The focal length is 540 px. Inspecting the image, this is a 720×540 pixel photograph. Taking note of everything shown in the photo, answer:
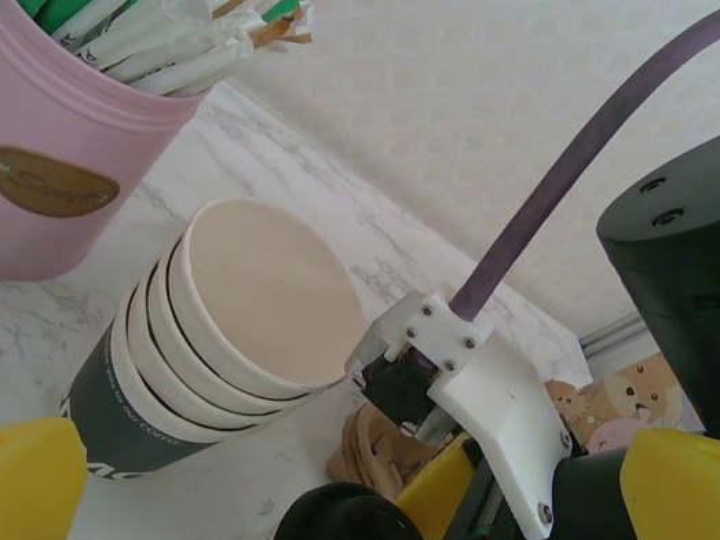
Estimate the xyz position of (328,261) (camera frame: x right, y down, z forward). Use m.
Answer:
(-0.015, -0.004, 0.249)

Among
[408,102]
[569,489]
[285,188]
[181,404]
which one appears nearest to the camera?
[569,489]

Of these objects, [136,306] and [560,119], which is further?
[560,119]

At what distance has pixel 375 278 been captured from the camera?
1.912ft

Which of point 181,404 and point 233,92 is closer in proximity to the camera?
point 181,404

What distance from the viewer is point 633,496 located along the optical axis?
0.092 m

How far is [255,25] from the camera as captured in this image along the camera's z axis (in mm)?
207

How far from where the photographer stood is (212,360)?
0.186m

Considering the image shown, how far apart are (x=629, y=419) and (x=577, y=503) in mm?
272

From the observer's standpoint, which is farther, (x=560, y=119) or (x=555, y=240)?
(x=555, y=240)

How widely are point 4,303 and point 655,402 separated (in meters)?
0.424

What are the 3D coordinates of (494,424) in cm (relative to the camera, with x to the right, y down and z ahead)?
(3.9, 4.5, 15.4)

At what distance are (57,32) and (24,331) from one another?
167mm

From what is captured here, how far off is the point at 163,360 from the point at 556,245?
732mm

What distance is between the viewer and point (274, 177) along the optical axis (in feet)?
1.804

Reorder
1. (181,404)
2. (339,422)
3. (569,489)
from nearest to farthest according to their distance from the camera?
(569,489)
(181,404)
(339,422)

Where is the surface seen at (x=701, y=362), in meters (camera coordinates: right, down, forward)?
(0.070, 0.019, 0.110)

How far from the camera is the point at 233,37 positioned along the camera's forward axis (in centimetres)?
20.8

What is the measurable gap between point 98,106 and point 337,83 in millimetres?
430

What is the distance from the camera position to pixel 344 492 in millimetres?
241

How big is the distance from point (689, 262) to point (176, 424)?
0.618 ft

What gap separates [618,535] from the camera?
0.144 meters

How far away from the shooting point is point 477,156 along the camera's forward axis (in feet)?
2.287
